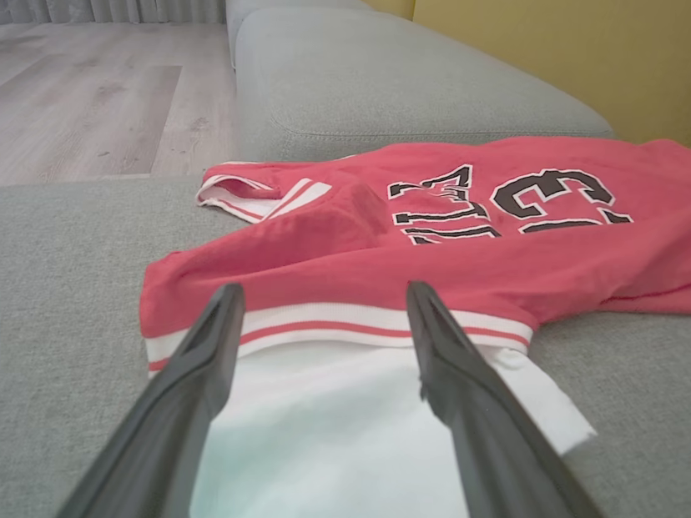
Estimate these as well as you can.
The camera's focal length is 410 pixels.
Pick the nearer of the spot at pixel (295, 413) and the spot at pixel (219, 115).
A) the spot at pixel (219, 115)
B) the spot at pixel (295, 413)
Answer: B
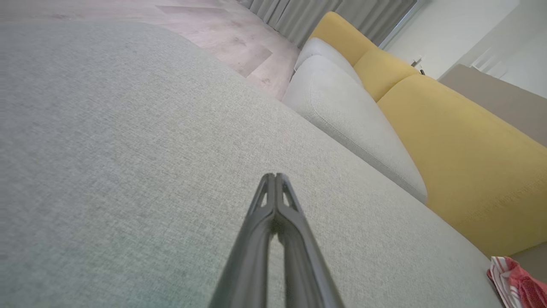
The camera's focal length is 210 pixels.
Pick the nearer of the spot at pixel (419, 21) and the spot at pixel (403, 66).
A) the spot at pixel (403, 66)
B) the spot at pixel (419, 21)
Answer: A
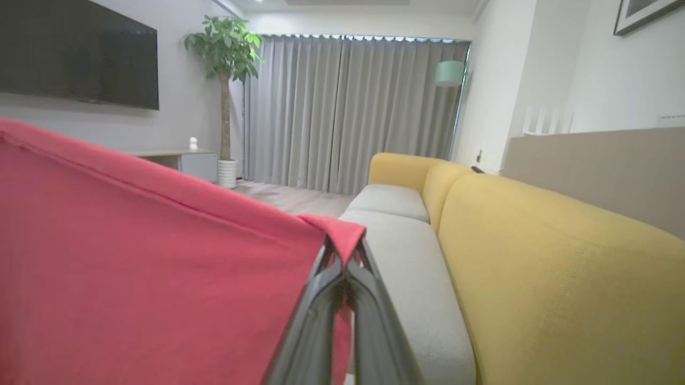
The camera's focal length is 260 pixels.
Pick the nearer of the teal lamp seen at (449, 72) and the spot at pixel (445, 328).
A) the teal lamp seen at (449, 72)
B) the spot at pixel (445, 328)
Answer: B
